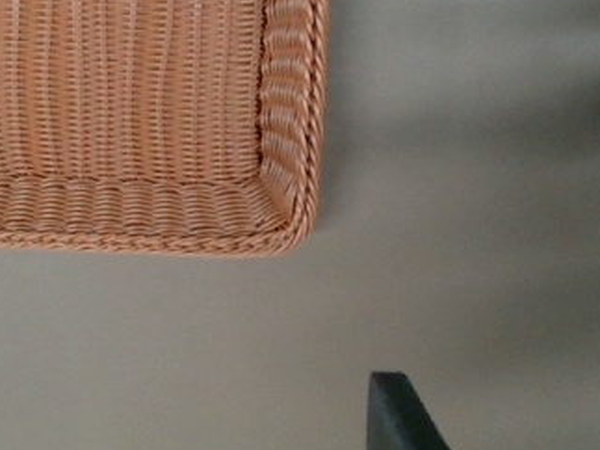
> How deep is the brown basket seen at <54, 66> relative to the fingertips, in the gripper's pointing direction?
Around 15.0in to go.
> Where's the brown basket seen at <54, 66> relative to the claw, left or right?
Pretty sure it's left.
